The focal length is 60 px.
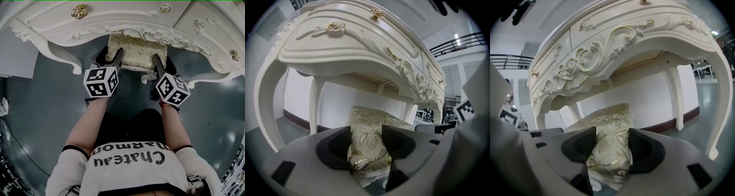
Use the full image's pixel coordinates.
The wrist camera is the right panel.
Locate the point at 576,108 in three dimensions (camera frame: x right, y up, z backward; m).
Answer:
(-0.371, -0.106, -0.558)

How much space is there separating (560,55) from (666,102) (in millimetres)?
707

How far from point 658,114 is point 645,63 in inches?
18.23

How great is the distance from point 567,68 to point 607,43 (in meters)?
0.083

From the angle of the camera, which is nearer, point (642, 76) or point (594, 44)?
point (594, 44)

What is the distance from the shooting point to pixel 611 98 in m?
0.536

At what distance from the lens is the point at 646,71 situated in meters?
0.356

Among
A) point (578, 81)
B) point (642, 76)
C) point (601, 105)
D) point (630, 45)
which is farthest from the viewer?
point (601, 105)

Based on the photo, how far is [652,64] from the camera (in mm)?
335

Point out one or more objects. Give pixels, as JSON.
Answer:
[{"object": "table leg", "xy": [678, 98]}]

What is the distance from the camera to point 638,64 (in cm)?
32.5

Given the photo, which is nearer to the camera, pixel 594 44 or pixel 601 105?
pixel 594 44

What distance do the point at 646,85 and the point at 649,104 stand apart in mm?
177

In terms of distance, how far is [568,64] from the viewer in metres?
0.090

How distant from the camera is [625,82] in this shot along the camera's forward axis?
0.399m

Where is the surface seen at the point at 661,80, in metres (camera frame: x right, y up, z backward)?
(0.393, 0.139, -0.398)

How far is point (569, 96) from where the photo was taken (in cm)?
49.1

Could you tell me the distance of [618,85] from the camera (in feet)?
1.332
